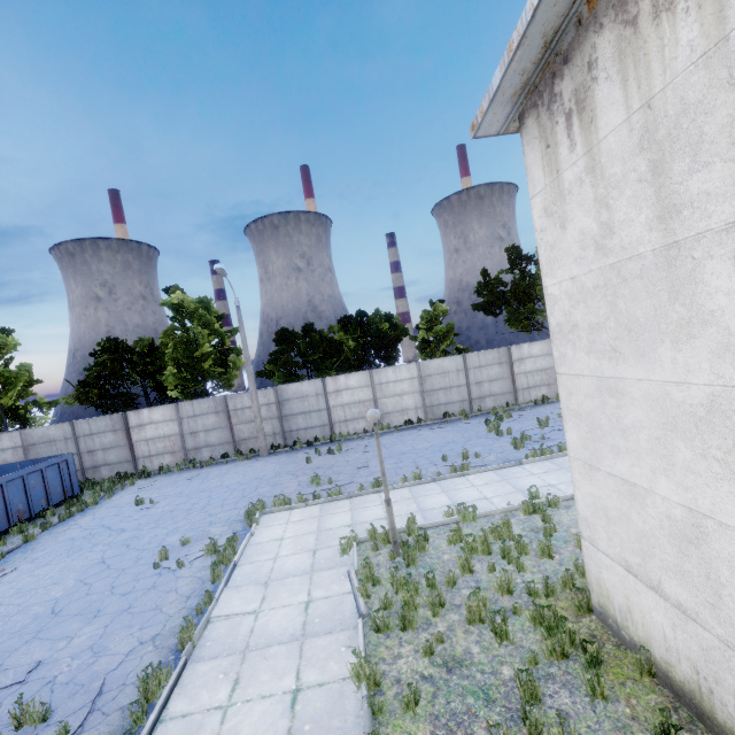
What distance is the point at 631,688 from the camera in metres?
4.68

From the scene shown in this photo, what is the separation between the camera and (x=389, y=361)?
26938 millimetres

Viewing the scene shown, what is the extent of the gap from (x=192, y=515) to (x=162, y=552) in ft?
11.1

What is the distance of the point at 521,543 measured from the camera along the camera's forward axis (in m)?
7.75

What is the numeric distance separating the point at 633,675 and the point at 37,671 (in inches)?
390

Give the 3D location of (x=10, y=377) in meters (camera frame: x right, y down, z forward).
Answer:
(-22.45, 0.61, 23.14)

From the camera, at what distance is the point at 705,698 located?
4.04 m

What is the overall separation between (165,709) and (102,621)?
3635mm

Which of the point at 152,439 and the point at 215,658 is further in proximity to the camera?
the point at 152,439

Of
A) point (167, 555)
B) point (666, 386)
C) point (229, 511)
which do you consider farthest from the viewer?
point (229, 511)

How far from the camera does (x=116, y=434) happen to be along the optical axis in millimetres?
21266

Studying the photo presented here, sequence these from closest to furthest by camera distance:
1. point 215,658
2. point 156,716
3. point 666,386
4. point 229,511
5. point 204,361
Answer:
point 666,386, point 156,716, point 215,658, point 229,511, point 204,361

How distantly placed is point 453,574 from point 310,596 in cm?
296

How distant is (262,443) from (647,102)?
20.3 metres

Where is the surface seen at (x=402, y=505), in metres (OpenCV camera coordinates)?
(1.07, 4.22, 11.21)

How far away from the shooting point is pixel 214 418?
21.8m

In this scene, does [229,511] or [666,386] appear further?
[229,511]

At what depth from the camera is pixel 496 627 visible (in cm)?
559

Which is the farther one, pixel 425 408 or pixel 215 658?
pixel 425 408

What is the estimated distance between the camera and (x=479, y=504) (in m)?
10.4

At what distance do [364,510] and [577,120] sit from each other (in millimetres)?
10455

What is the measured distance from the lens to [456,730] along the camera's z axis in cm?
452

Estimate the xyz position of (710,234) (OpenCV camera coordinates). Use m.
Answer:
(2.96, -1.14, 3.17)
